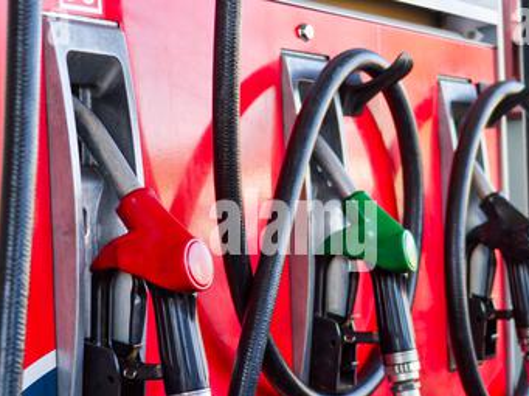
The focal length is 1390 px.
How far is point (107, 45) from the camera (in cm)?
192.4
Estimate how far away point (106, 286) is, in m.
1.851
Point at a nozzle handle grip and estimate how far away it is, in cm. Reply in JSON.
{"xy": [393, 312], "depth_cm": 204.0}
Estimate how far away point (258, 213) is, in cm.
211.9
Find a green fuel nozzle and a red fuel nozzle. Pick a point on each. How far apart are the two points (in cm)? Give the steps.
Green fuel nozzle: at (373, 238), depth ≈ 201.9 cm
Red fuel nozzle: at (157, 247), depth ≈ 177.2 cm
Gap in the image plane ≈ 29.0 cm
Depth gap = 201.9 - 177.2 = 24.7 cm
Straight-line distance = √(gap in the image plane² + depth gap²) = √(29.0² + 24.7²) = 38.1 cm
